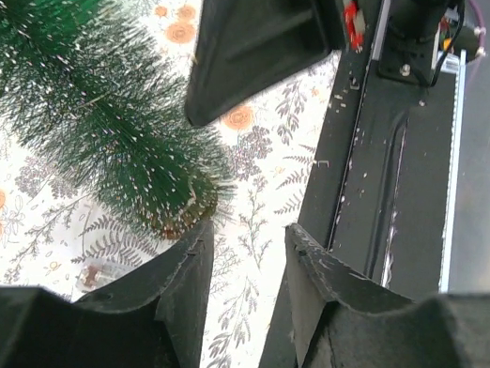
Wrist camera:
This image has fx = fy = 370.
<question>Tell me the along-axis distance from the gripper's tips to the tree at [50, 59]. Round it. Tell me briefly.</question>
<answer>The approach depth from the fingertips to the tree at [50, 59] is about 0.10 meters.</answer>
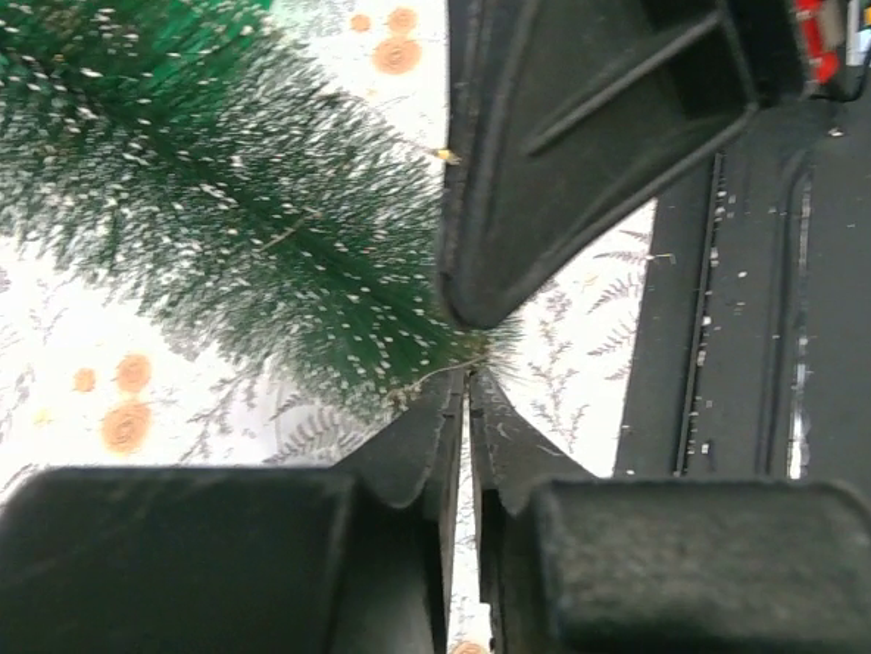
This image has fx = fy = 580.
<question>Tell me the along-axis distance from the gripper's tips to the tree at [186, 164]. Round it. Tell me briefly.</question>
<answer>The approach depth from the fingertips to the tree at [186, 164] is about 0.06 meters.</answer>
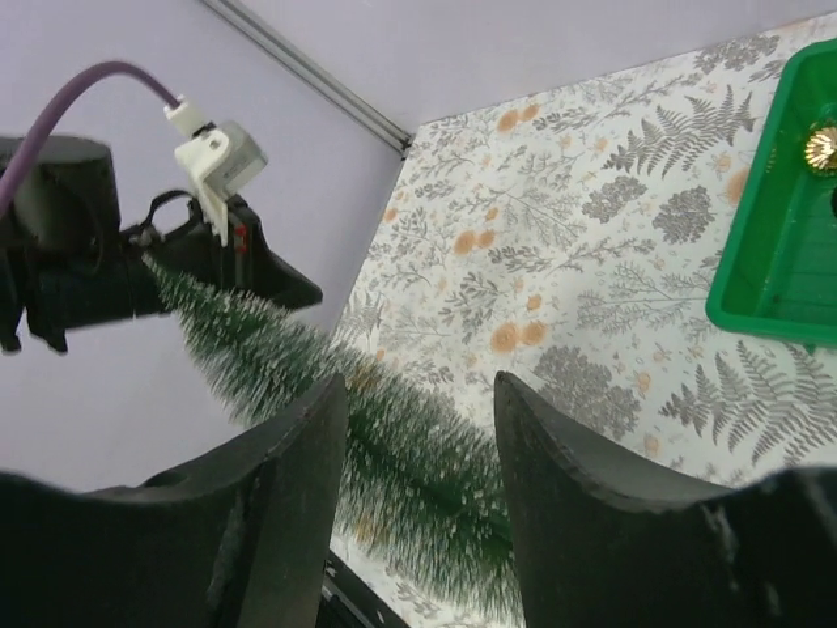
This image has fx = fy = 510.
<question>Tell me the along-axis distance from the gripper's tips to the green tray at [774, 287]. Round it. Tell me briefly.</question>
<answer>The approach depth from the fingertips to the green tray at [774, 287] is about 0.21 meters.</answer>
